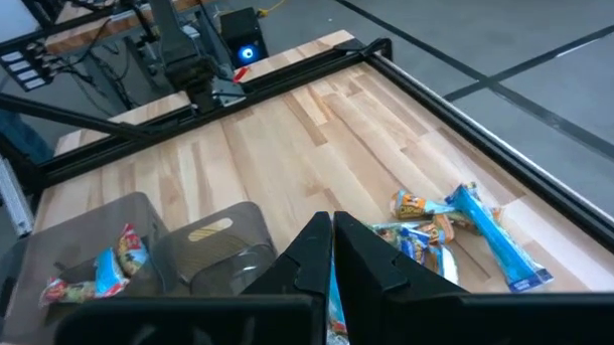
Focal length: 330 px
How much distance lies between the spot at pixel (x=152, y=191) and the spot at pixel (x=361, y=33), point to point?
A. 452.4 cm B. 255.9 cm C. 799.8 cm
B
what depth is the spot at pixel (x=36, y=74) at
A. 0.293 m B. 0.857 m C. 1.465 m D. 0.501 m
C
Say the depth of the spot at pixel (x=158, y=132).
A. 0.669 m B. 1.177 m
A
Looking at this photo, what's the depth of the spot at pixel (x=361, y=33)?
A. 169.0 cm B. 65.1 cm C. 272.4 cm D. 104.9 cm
C
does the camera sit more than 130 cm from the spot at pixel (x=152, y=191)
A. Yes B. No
B
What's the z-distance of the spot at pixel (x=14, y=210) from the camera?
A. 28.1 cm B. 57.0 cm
B
